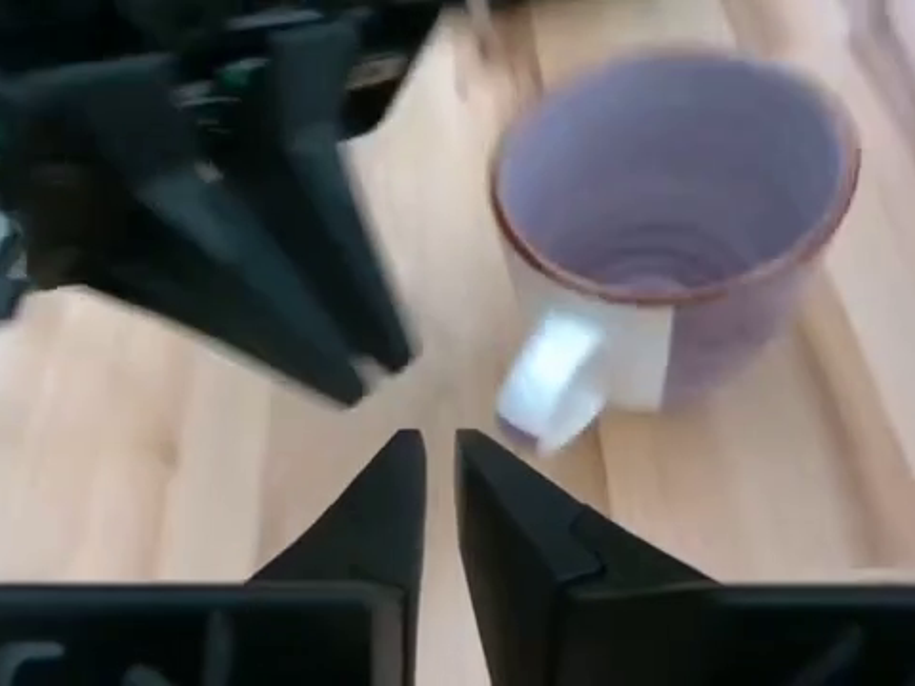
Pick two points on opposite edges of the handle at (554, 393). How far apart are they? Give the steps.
True size: about 3.5 cm
Edge pixels: (530, 439), (593, 322)
Size in pixels = sqrt((593 - 530)^2 + (439 - 322)^2) = 133 px
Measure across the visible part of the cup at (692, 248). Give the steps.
True size: about 7.2 cm
Edge pixels: (507, 253), (823, 245)
Size in pixels = sqrt((823 - 507)^2 + (253 - 245)^2) = 316 px
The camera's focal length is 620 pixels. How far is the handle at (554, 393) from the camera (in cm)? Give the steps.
Distance = focal length * true size / size in pixels = 620 * 3.5 / 133 = 16.3 cm
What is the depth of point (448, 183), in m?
0.31
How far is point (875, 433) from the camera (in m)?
0.21
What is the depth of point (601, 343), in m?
0.16
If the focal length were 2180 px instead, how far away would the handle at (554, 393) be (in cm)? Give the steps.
Distance = focal length * true size / size in pixels = 2180 * 3.5 / 133 = 57.4 cm
